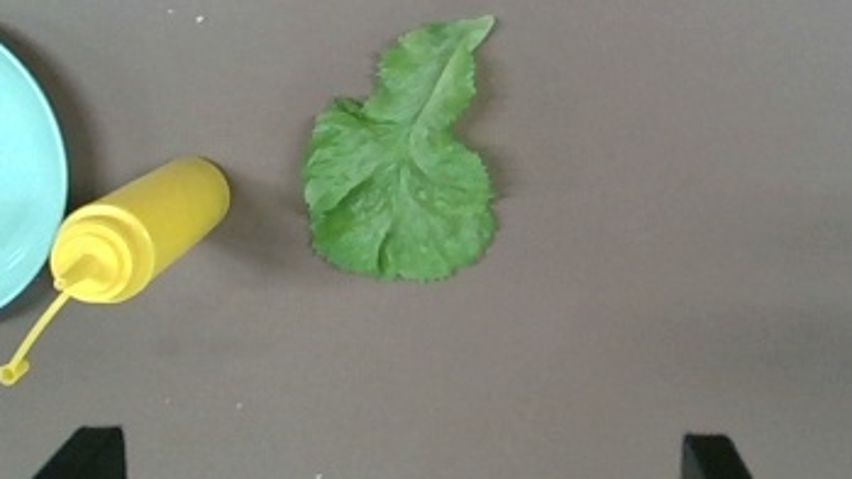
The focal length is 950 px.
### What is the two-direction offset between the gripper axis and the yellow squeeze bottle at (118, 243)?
Left 0.15 m and down 0.03 m

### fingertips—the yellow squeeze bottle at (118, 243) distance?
Approx. 0.30 m

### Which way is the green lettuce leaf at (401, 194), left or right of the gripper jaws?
Left

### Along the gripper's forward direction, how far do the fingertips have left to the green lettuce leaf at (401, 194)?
Approx. 0.39 m

